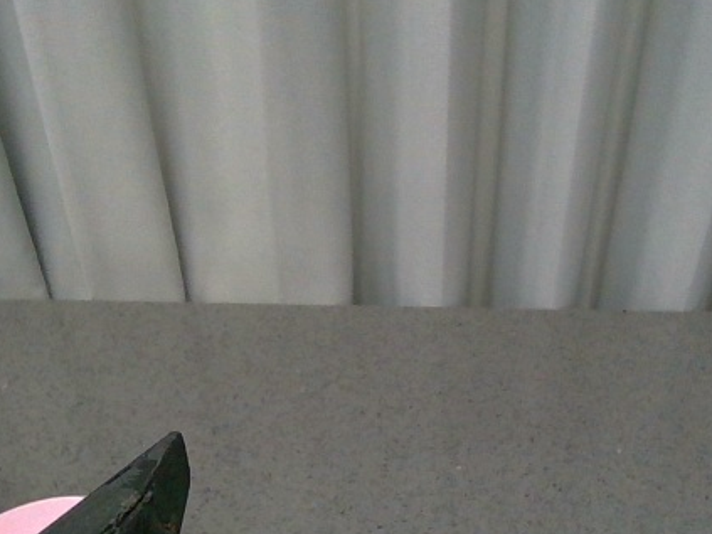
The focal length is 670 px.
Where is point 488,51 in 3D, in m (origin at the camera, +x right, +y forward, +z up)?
(0.121, 0.611, 0.195)

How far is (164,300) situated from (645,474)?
1.619 feet

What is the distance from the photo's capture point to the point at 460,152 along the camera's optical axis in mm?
630

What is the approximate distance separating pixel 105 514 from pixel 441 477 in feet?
1.42

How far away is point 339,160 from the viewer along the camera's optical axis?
635 mm

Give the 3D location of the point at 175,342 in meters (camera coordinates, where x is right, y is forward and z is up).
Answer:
(-0.171, 0.645, -0.072)

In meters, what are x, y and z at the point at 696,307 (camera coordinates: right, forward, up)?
(0.365, 0.697, -0.043)

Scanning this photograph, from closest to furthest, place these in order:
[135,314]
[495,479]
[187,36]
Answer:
[495,479]
[187,36]
[135,314]

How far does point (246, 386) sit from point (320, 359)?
0.239 ft

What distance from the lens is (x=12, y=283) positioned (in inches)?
28.09

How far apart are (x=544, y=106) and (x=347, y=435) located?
345 millimetres

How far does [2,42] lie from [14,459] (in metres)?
0.36

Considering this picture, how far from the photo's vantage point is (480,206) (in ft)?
2.24

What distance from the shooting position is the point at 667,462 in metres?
0.49

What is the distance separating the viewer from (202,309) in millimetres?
699

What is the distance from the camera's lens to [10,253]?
69.4 centimetres

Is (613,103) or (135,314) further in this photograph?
(135,314)

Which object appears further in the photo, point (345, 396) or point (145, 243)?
point (145, 243)

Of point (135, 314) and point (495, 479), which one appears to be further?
point (135, 314)

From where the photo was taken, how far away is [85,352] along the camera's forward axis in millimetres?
636

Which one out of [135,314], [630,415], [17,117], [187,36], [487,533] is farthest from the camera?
[135,314]

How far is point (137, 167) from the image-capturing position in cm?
64.1

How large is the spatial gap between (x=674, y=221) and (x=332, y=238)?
33.9cm
